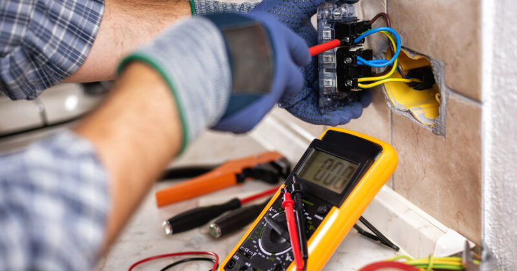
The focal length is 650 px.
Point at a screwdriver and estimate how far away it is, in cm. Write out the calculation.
Position in the image: (205, 213)
Endpoints: (164, 229), (278, 188)
Size in the image = √((278 − 164)² + (229 − 188)²) = 121 px
Real size ≈ 15.5 cm
Depth = focal length × real size / size in the image = 650 × 15.5 / 121 = 83.3 cm
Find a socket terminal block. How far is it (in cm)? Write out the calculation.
Position in the image: (351, 69)
Endpoints: (349, 100), (355, 46)
Size in the image = √((355 − 349)² + (100 − 46)²) = 54 px
Real size ≈ 6.2 cm
Depth = focal length × real size / size in the image = 650 × 6.2 / 54 = 74.6 cm
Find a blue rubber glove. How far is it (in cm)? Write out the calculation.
Position in the image: (225, 69)
Endpoints: (119, 71), (309, 61)
Size in the image = √((309 − 119)² + (71 − 61)²) = 190 px
Real size ≈ 16.9 cm
Depth = focal length × real size / size in the image = 650 × 16.9 / 190 = 57.8 cm
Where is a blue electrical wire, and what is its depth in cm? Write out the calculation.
Position in the image: (381, 60)
Endpoints: (367, 64), (393, 29)
Size in the image = √((393 − 367)² + (64 − 29)²) = 44 px
Real size ≈ 4.9 cm
Depth = focal length × real size / size in the image = 650 × 4.9 / 44 = 72.4 cm
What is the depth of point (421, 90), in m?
0.765
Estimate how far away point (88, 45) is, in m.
0.779
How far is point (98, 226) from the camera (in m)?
0.493
